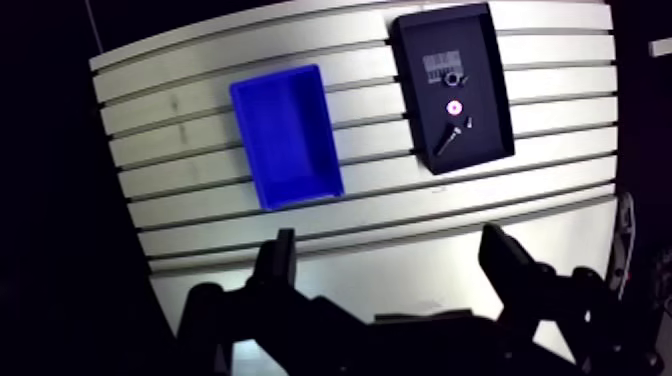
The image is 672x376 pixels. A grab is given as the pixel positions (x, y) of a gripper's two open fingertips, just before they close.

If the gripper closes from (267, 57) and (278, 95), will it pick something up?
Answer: Yes

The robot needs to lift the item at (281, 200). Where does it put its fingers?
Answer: [[231, 141], [274, 144]]

